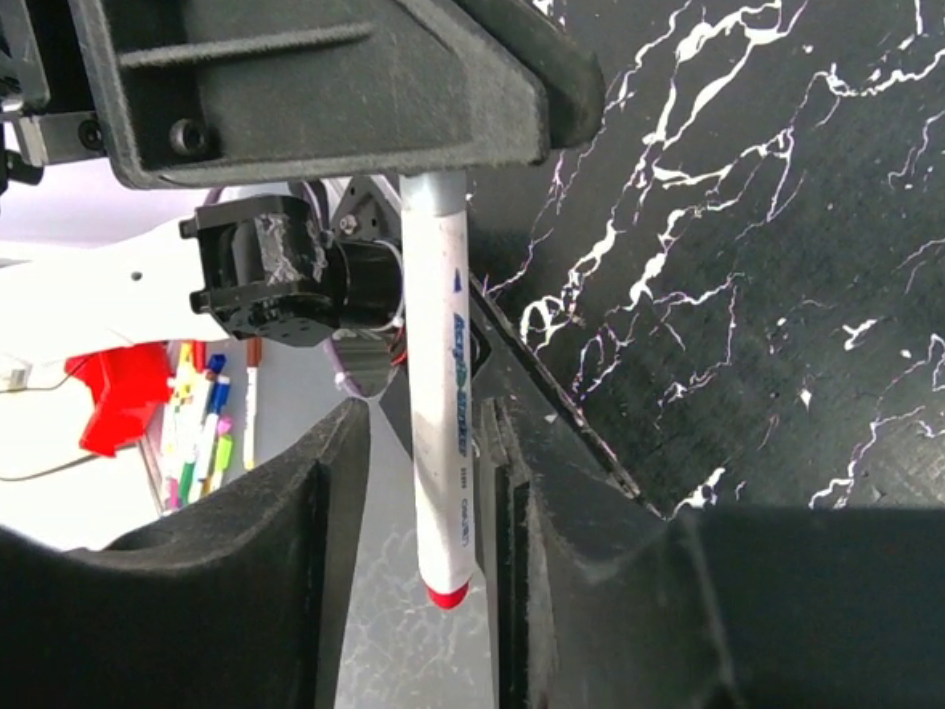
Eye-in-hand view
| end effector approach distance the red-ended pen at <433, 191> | 2 cm |
